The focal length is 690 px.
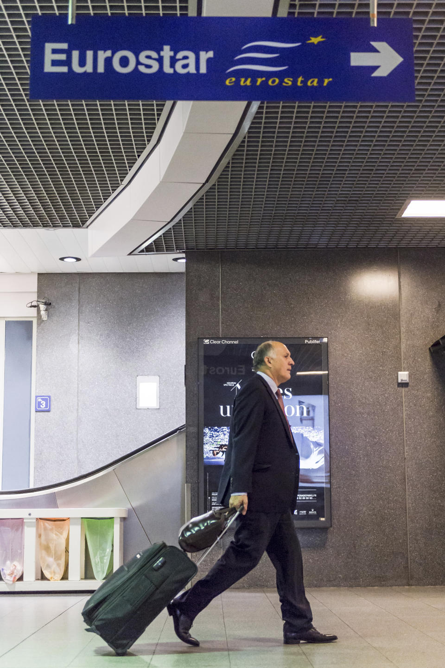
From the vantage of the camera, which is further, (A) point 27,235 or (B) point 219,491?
(A) point 27,235

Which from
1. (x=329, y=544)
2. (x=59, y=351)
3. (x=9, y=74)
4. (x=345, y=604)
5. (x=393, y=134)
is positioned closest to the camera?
(x=9, y=74)

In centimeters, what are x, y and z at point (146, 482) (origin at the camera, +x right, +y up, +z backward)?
(-75, -146, -677)

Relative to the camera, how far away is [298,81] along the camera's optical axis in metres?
2.66

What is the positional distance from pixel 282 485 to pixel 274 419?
15.1 inches

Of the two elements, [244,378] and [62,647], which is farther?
[244,378]

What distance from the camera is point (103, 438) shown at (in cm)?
836

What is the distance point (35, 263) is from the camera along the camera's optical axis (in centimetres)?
798

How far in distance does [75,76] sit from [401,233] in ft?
14.2

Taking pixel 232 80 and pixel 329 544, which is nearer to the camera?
pixel 232 80

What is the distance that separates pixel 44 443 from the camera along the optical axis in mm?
8336

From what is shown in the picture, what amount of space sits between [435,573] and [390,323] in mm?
2353

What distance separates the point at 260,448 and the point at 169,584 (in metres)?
0.90

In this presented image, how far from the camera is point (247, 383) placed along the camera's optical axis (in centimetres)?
408

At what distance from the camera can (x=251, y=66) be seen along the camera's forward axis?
265 centimetres

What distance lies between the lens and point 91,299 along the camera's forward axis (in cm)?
854

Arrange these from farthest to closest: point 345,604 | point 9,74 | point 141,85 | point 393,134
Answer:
point 345,604 → point 393,134 → point 9,74 → point 141,85

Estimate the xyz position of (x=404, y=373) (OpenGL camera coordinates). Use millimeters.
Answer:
(1747, -380, -6637)

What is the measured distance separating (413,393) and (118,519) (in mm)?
3022

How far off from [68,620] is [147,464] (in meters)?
2.19

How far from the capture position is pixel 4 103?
409 cm

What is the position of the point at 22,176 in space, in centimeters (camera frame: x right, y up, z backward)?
(-148, 117, -513)

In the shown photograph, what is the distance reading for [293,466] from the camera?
160 inches
